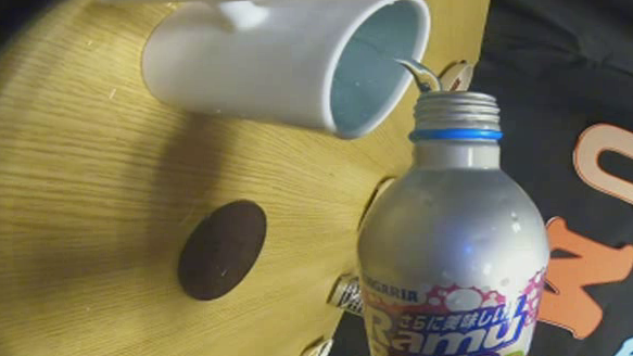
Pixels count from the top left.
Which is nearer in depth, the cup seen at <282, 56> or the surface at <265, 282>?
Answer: That would be the cup seen at <282, 56>.
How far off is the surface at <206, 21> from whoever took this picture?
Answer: 120 mm, roughly.
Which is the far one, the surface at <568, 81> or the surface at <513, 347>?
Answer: The surface at <568, 81>.
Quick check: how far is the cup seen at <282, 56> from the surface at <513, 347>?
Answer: ~132 mm
